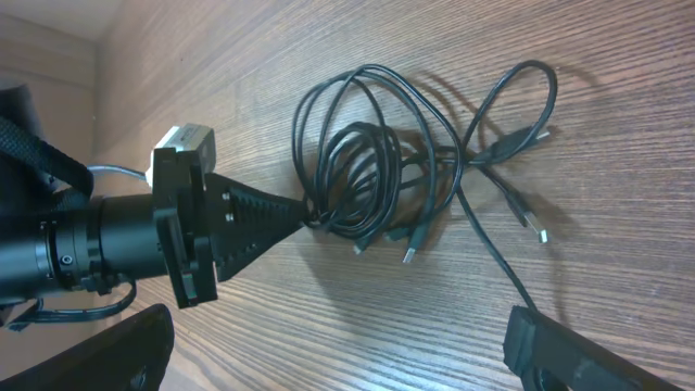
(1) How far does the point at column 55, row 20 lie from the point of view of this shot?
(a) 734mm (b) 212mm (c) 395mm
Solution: a
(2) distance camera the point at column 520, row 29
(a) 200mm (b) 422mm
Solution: a
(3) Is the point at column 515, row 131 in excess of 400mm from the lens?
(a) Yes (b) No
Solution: b
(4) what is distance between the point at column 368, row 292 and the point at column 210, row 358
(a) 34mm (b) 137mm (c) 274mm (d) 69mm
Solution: c
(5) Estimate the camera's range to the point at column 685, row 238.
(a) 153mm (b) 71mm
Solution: a
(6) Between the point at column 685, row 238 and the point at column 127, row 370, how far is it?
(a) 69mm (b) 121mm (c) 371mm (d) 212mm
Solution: d
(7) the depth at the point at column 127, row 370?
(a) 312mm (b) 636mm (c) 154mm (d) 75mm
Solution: d
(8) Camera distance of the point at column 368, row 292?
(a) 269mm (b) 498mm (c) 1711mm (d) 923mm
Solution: a
